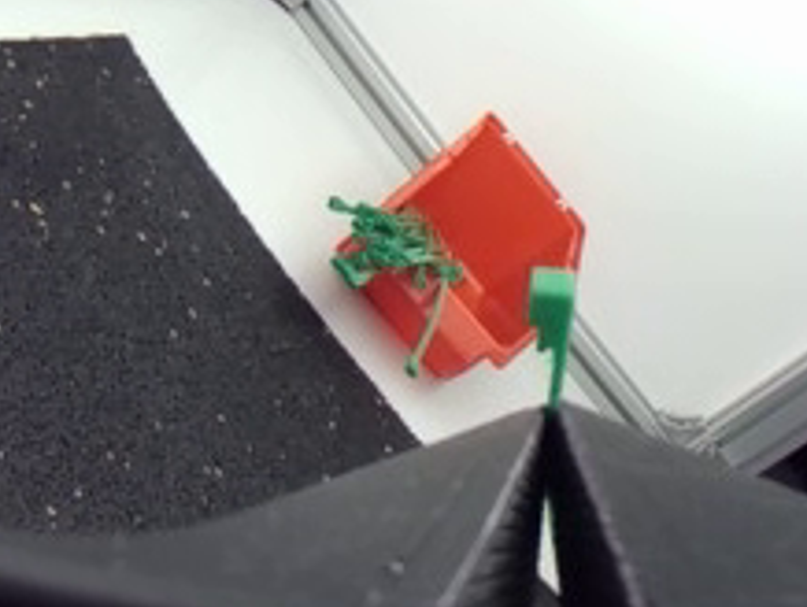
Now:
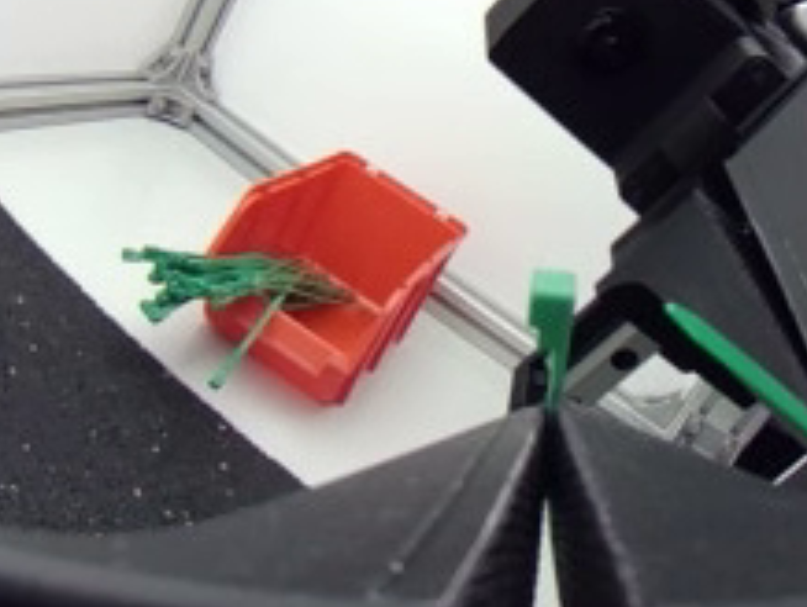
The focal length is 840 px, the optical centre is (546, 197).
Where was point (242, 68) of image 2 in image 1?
out of view
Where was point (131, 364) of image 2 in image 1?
[294, 314]
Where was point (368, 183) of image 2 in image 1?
[506, 153]
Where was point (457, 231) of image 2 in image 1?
[576, 228]
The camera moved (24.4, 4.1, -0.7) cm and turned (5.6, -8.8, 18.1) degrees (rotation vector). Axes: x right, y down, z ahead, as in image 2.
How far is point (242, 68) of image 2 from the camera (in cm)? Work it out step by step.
Same point in image 1: out of view, so can't triangulate
Estimated depth ≈ 93.6 cm
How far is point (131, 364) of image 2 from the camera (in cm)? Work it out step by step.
Same point in image 1: (294, 314)
Lens distortion: too large to triangulate
Estimated depth ≈ 52.1 cm
